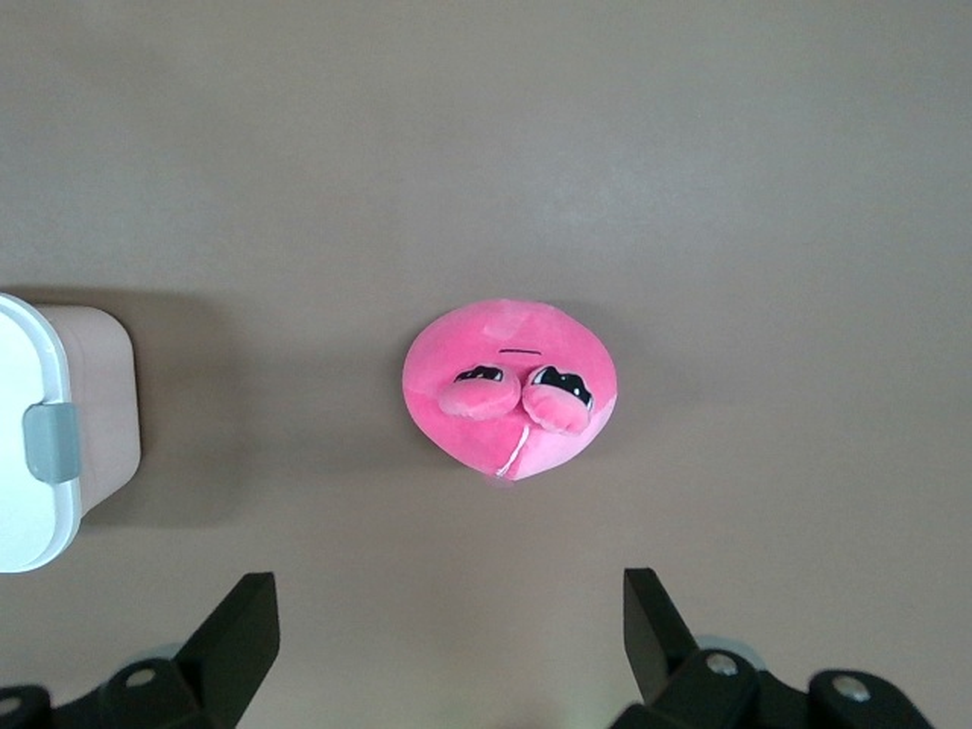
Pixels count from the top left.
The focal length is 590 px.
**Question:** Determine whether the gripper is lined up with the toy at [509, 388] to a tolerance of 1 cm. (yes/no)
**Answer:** no

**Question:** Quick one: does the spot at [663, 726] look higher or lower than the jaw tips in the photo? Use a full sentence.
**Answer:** In the photo, the spot at [663, 726] appears lower than the jaw tips.

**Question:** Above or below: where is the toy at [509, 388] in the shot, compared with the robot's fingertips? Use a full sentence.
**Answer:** The toy at [509, 388] appears above the robot's fingertips in the shot.

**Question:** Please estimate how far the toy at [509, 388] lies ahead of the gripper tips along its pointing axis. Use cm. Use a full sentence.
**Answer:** To be level with the toy at [509, 388], the gripper must still advance 26.5 cm.

